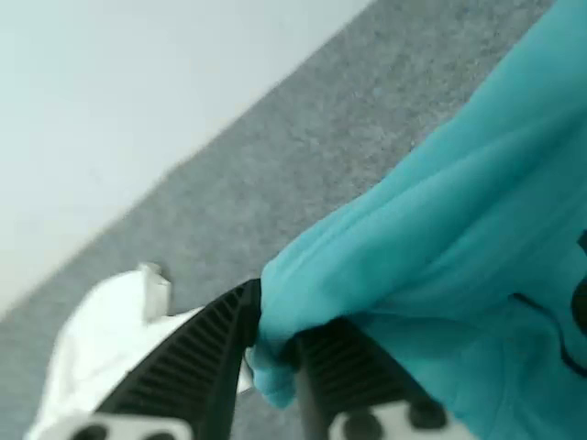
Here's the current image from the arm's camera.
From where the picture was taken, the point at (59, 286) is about 44 centimeters away.
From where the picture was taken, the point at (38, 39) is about 31 centimeters away.
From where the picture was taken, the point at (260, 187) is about 35 centimeters away.
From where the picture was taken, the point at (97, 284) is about 40 centimeters away.
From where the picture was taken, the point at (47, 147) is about 37 centimeters away.
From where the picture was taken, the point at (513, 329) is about 15 centimeters away.
